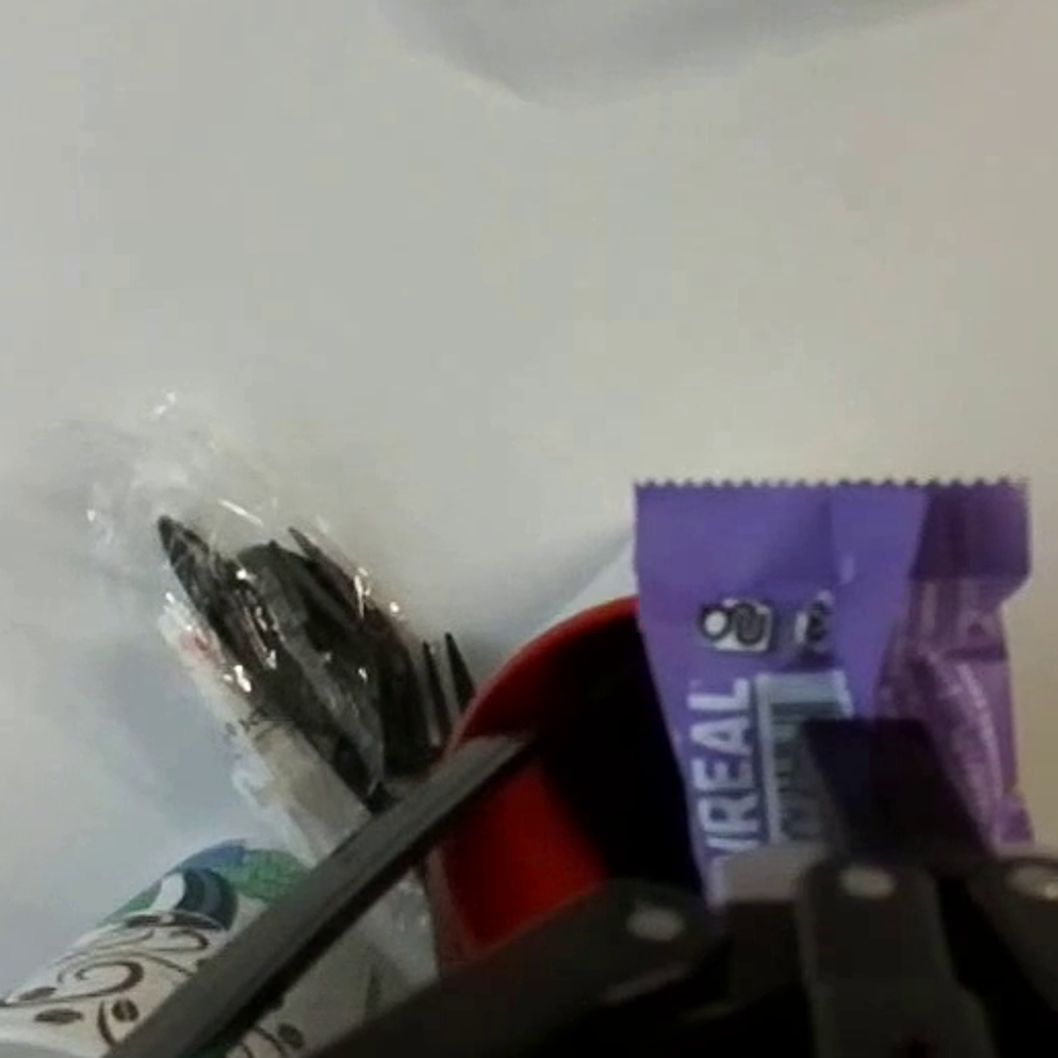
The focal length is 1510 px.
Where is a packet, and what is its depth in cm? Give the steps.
Position in the image: (824, 588)
Endpoints: (657, 683), (1008, 680)
Size in the image = sqrt((1008 - 657)^2 + (683 - 680)^2) = 351 px
Physical size: about 3.9 cm
Distance from the camera = focal length * physical size / size in the image = 1510 * 3.9 / 351 = 16.8 cm
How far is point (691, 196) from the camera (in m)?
0.31
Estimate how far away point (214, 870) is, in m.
0.34
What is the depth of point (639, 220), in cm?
30.9
